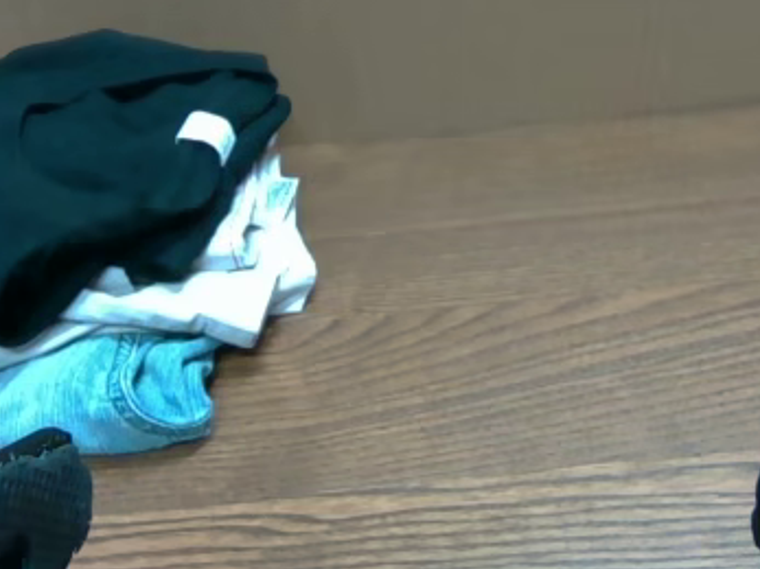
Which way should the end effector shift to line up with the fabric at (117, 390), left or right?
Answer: Left.
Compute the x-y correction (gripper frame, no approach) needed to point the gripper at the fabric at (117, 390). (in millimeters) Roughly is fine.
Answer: Left by 135mm; down by 134mm.
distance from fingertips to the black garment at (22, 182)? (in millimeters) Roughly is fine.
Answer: 321mm.
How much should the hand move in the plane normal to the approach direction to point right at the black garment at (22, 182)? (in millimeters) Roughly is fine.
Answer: Left by 195mm; down by 64mm.
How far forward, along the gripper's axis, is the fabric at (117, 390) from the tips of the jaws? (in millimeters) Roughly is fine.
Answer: 177mm.
